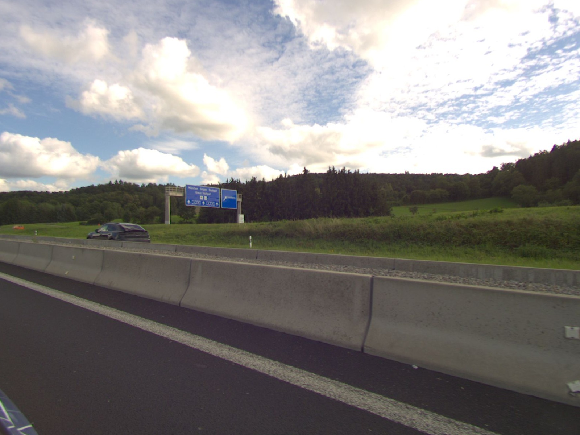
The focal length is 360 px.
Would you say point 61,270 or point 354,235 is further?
point 354,235

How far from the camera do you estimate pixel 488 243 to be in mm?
20980

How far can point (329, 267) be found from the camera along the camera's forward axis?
23.0ft

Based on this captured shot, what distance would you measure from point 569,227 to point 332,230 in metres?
14.7

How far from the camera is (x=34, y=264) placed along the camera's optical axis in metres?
11.5

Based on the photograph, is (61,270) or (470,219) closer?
(61,270)

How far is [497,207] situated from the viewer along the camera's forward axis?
2716 cm

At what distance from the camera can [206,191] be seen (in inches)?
2889

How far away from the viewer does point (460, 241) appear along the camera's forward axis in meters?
22.1

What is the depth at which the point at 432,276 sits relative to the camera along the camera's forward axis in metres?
5.70

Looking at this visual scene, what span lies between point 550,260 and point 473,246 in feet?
13.6

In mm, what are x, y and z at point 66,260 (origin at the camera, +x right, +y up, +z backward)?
(-6276, -1165, -10019)

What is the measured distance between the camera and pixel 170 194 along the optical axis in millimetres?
66485

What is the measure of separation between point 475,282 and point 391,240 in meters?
20.2

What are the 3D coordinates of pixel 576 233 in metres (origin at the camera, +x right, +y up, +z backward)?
(14.71, -0.81, -18.91)

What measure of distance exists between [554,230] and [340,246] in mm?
12471

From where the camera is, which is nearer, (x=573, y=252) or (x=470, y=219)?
(x=573, y=252)

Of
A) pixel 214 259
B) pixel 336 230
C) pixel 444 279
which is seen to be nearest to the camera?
pixel 444 279

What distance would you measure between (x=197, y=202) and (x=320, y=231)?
4712 centimetres

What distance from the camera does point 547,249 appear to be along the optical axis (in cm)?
1862

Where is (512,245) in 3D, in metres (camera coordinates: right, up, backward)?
(12.28, -1.50, -20.25)

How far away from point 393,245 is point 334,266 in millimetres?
18419

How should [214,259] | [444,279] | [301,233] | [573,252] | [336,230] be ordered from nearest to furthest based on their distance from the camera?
[444,279] < [214,259] < [573,252] < [336,230] < [301,233]
